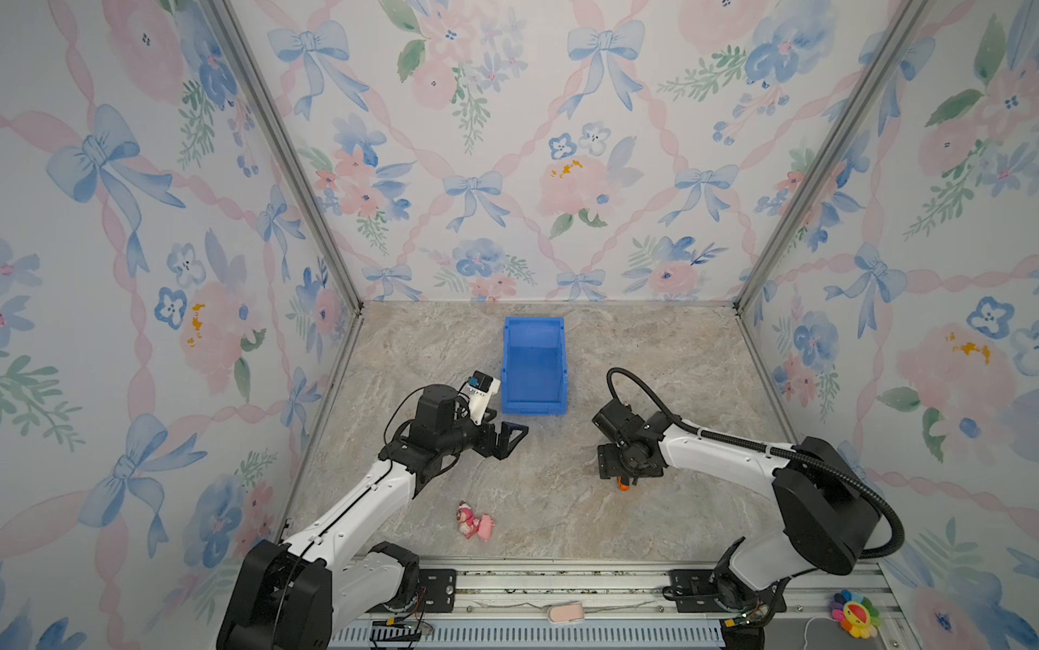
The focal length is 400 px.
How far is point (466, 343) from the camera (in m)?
1.14
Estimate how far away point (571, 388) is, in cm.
103.8
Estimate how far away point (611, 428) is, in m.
0.73
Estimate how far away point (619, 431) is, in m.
0.71
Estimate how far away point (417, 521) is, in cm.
84.0
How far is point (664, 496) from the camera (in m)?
0.87
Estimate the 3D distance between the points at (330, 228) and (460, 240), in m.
0.34
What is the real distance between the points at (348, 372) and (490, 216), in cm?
55.5
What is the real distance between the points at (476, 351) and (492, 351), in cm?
4.3
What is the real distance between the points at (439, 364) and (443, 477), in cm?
30.9
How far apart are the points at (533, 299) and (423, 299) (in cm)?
33.9
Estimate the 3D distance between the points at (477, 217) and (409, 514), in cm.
72.0
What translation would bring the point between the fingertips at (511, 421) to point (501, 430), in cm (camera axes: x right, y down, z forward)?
-1.3, 0.0, -9.1
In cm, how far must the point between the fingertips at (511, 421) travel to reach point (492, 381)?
12.3
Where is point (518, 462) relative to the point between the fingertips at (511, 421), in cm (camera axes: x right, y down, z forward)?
1.3, 11.2, 9.3
